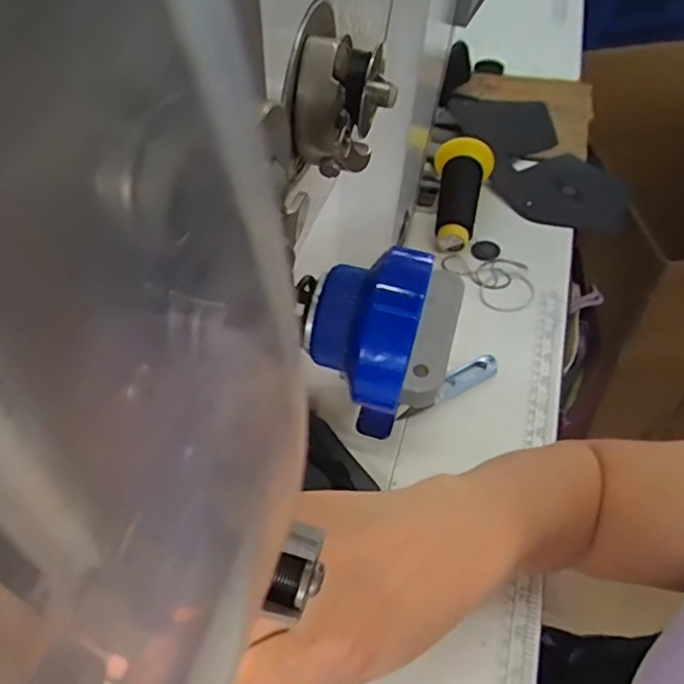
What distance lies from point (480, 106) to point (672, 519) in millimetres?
528

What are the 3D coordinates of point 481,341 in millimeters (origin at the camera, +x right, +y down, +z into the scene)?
(119, 0, 527)

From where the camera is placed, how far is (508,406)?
0.503 meters

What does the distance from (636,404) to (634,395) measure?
0.092 feet

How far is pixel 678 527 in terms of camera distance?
0.337 meters

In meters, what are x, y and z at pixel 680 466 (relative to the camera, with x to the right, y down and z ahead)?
(0.193, 0.071, 0.352)

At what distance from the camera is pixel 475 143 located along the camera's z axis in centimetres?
61.0

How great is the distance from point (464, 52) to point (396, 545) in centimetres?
64.8

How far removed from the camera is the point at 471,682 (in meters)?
0.376

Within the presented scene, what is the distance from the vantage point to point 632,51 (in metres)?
1.030

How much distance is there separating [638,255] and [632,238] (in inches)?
1.58

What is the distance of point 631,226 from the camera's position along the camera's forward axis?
754 millimetres

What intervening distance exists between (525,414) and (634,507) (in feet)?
0.505

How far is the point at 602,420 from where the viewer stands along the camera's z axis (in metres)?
1.094

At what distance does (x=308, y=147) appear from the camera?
0.455ft

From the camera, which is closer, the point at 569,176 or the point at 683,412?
the point at 569,176

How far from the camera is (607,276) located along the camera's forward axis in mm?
820

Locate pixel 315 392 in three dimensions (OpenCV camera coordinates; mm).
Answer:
(-19, 37, 443)

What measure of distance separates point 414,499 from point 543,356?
0.331 meters

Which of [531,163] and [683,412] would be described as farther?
[683,412]

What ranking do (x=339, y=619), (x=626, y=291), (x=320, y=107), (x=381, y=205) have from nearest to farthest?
(x=320, y=107) → (x=339, y=619) → (x=381, y=205) → (x=626, y=291)

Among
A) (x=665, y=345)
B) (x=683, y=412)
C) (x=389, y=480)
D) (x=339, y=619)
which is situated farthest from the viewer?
(x=683, y=412)

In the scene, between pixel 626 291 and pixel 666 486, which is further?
pixel 626 291
